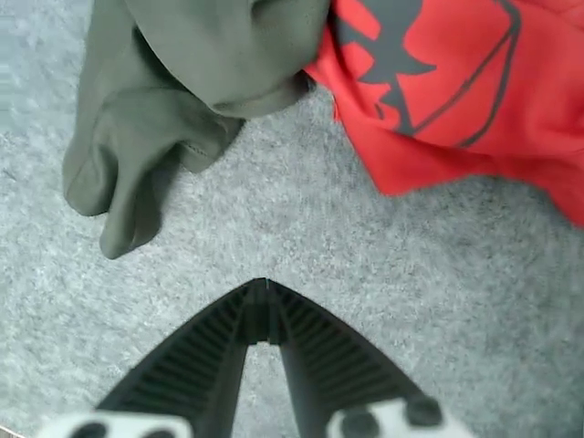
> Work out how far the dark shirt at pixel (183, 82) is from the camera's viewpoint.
19.5 cm
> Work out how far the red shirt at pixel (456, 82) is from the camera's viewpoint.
17.7 cm
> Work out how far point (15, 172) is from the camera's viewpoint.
24.4 cm
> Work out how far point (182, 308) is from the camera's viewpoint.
25.0 cm
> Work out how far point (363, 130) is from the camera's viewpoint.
19.9 cm
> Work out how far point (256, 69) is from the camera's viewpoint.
15.8 cm
